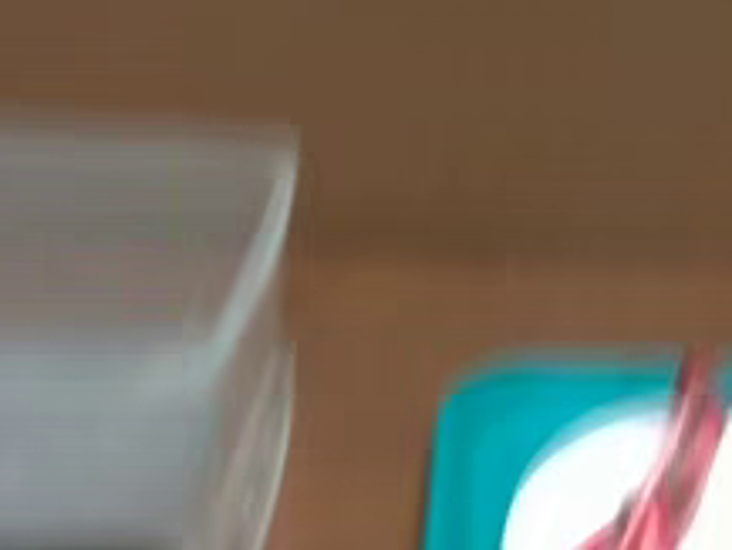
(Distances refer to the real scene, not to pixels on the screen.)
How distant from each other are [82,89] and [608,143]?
0.900 ft

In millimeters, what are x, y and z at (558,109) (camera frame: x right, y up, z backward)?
(104, 90, -590)

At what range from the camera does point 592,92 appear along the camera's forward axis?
585 millimetres

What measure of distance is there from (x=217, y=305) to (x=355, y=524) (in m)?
0.123

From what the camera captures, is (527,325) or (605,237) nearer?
(527,325)

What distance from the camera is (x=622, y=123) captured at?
591mm

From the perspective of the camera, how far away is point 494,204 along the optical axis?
618 millimetres

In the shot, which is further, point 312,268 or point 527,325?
point 312,268

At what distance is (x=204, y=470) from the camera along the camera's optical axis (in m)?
0.344

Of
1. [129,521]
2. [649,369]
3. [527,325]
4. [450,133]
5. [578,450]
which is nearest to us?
[129,521]

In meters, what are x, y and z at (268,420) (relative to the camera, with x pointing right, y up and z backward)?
(-0.038, -0.059, -0.467)

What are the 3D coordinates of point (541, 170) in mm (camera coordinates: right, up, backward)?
(98, 58, -607)

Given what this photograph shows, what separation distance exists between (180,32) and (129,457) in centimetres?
25.3

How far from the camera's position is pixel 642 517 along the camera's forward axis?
1.066 ft

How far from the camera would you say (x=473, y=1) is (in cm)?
57.0

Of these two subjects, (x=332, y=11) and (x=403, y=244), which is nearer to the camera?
(x=332, y=11)

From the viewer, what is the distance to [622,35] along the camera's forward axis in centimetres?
57.0

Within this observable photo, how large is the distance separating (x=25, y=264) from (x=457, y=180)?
0.754 ft

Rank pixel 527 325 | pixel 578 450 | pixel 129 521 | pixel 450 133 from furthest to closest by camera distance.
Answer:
pixel 450 133, pixel 527 325, pixel 578 450, pixel 129 521

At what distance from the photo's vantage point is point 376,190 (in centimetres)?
62.1

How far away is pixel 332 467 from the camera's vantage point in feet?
1.468

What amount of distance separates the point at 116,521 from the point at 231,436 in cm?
4.8

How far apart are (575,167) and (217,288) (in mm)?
222
